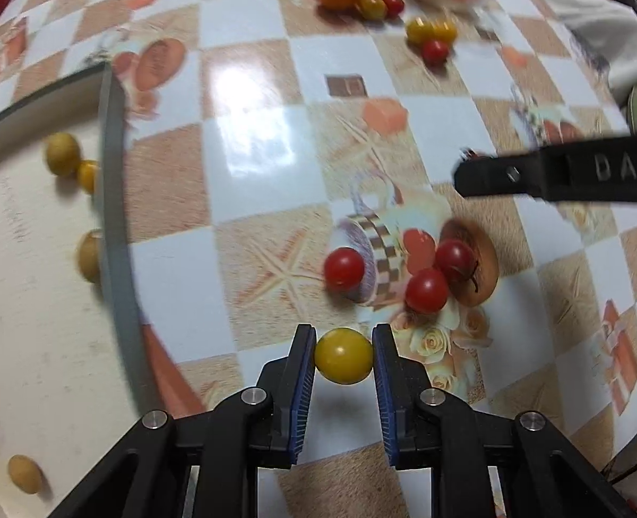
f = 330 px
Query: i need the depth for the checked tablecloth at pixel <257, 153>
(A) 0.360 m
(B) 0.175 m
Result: (B)
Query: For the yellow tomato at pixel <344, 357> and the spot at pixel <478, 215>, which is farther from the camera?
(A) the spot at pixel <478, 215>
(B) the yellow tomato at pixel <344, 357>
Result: (A)
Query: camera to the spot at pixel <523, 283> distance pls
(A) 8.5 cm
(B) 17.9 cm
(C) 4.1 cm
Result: (B)
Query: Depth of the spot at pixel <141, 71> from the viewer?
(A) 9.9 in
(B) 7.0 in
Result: (B)
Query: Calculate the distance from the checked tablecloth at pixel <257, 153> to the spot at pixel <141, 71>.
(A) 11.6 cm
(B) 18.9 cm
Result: (A)
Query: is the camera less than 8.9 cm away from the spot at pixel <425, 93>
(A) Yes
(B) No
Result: (B)
